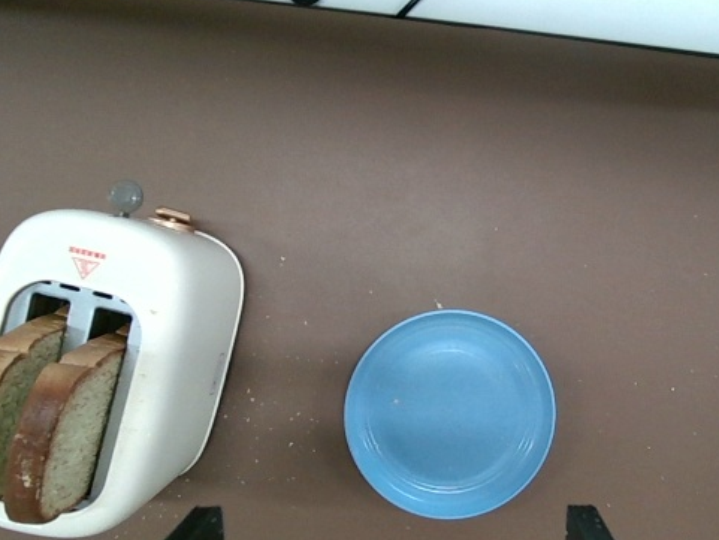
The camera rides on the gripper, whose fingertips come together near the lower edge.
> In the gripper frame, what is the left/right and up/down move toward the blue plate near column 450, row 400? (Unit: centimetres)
2.6 cm right / 7.1 cm down
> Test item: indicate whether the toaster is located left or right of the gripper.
left
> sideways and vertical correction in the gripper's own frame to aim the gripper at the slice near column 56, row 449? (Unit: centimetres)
20.7 cm left / 3.9 cm down
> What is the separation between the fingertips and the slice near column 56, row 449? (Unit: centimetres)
about 26.5 cm
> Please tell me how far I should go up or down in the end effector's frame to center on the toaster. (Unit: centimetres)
5.7 cm up
